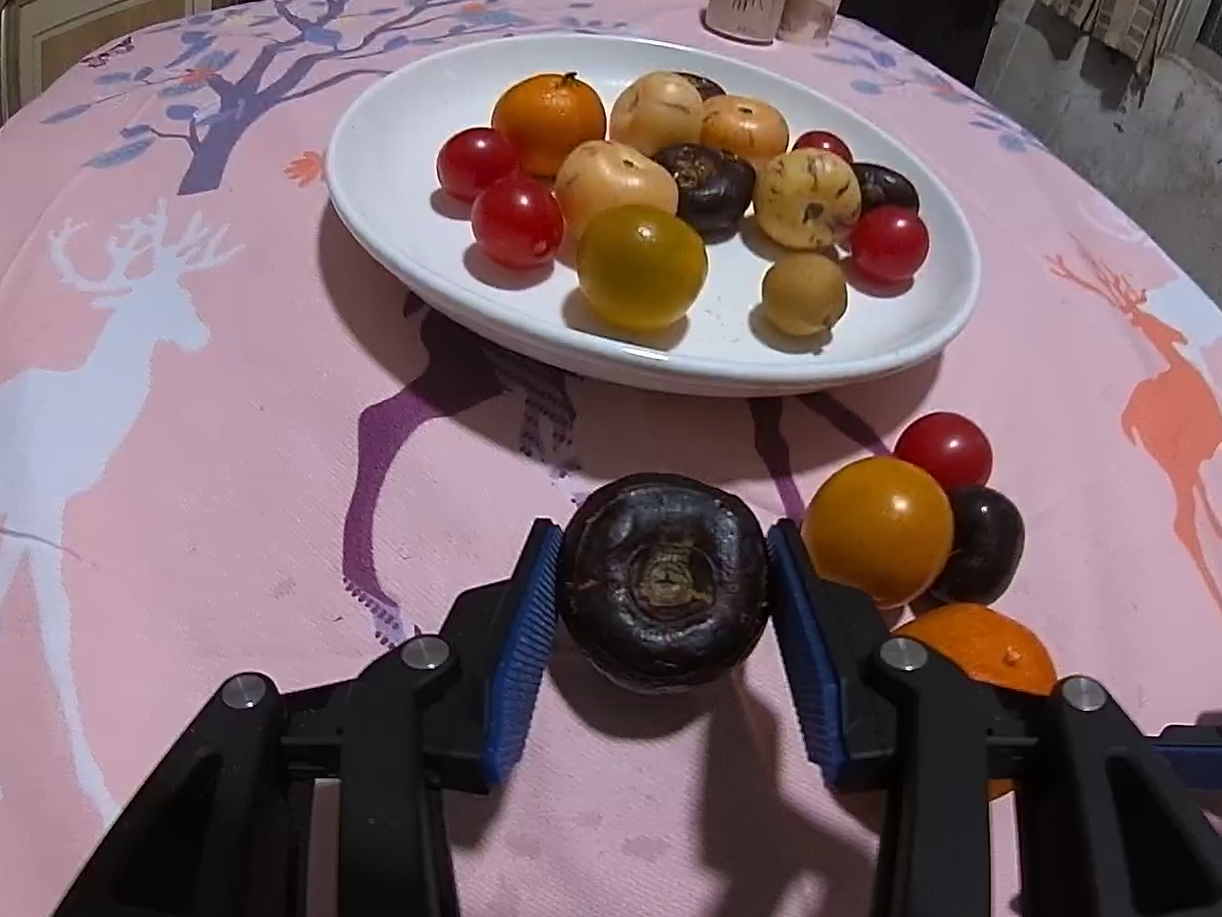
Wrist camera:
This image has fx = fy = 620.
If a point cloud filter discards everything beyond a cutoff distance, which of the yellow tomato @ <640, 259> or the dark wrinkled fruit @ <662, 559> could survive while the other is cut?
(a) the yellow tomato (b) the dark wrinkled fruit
b

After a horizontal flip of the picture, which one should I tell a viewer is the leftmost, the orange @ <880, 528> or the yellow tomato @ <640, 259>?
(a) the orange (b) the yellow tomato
a

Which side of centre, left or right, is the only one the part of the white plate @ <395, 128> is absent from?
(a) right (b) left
a

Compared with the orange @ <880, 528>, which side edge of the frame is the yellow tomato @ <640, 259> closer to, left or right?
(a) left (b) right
a

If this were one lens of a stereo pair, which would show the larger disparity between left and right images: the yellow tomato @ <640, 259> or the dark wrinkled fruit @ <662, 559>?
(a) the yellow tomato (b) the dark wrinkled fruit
b

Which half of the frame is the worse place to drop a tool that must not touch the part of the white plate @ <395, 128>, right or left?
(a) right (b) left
b

